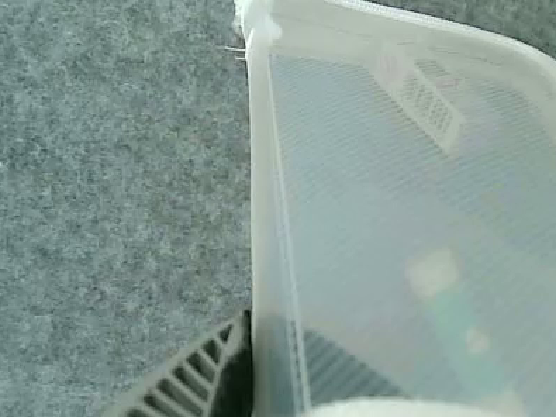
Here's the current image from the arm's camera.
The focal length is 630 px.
the surface at [522, 99] depth: 9.8 inches.
lens-to-surface at [269, 31] distance: 9.6 inches.
the surface at [45, 9] range from camera: 9.4 inches.
depth at the surface at [394, 85]: 9.6 inches.
